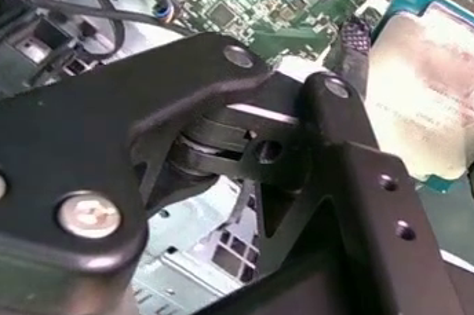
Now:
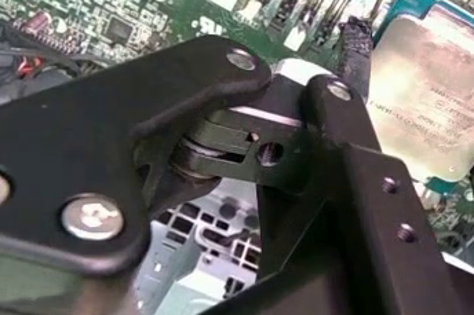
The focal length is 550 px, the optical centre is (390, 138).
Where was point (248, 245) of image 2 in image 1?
hidden
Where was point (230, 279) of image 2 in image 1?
hidden
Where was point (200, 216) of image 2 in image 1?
hidden
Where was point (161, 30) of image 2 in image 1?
out of view
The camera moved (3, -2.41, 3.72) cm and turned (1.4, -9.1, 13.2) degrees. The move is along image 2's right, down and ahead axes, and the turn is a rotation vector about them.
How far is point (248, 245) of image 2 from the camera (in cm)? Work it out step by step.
Same point in image 1: hidden, so can't triangulate
Depth ≈ 33.7 cm
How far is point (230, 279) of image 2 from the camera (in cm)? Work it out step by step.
Same point in image 1: hidden, so can't triangulate
Depth ≈ 25.2 cm
